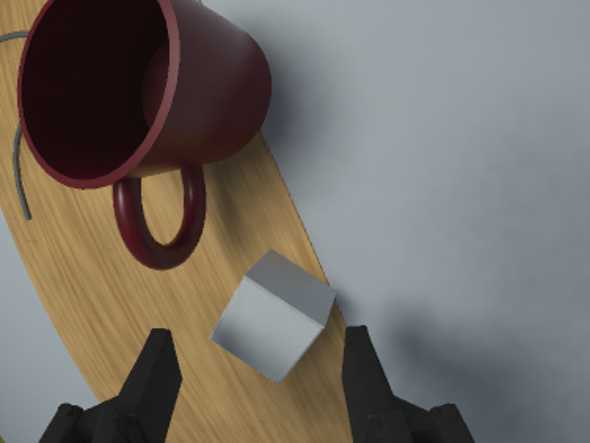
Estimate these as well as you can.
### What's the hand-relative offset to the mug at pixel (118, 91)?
Left: 68mm / up: 93mm / forward: 66mm

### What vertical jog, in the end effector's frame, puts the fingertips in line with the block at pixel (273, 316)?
Up: 5mm

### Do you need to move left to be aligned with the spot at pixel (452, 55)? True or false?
False

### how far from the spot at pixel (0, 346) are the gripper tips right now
335mm

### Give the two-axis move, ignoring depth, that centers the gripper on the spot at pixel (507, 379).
Right: 130mm / down: 44mm

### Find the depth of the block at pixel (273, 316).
143mm

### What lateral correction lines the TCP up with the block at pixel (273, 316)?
Right: 5mm

